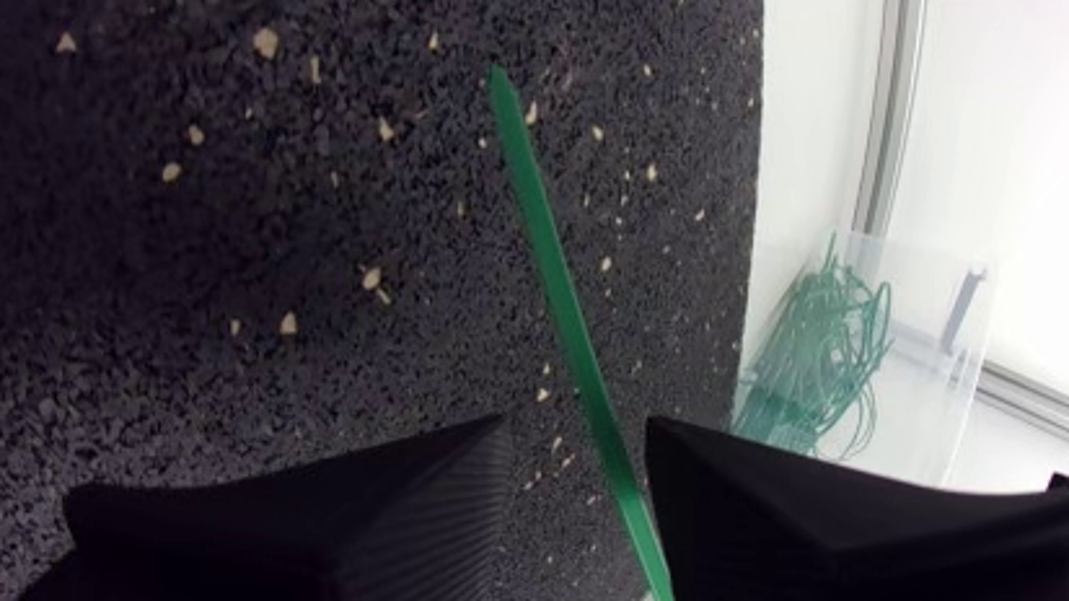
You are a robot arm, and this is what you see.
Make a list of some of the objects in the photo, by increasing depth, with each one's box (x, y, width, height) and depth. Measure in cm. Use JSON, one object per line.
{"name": "clear plastic container", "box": [733, 233, 261, 251], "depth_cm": 40.8}
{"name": "green wire bundle", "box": [733, 238, 160, 223], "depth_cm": 43.1}

